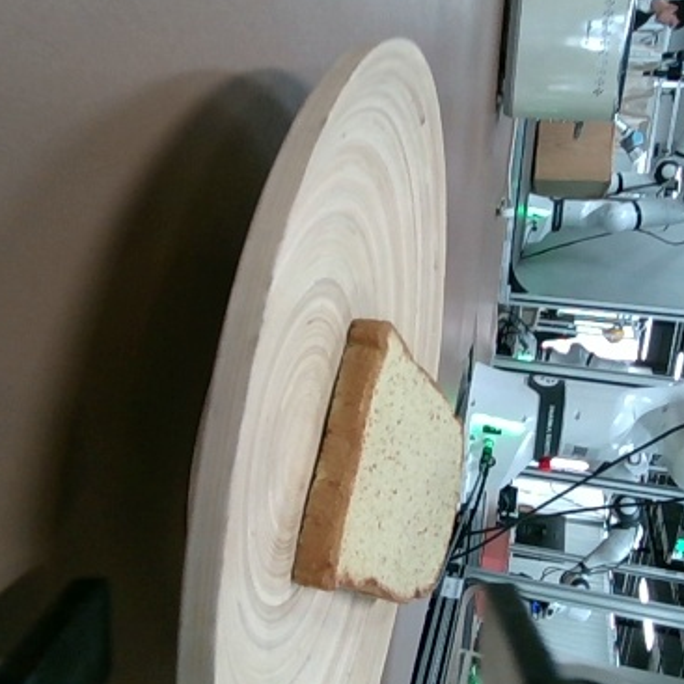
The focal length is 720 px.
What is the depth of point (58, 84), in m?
0.14
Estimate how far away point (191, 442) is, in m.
0.21
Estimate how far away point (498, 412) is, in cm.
101.0
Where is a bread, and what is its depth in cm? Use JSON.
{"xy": [383, 472], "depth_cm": 32.0}
